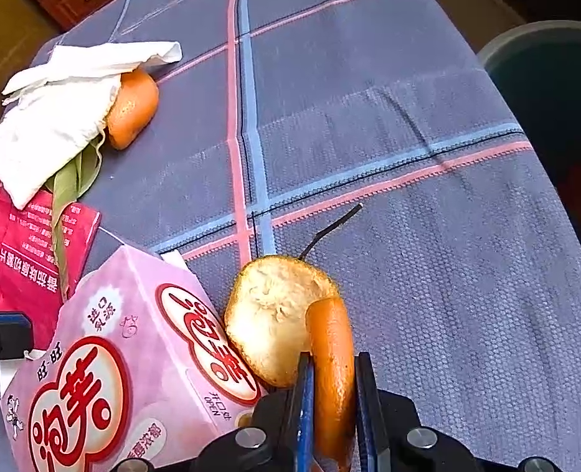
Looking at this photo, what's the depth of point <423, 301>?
Its depth is about 13.1 cm.
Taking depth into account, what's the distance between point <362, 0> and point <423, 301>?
20.7 cm or so.
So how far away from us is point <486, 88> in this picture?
The camera is 15.9 cm from point <486, 88>.
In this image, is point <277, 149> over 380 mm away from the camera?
No
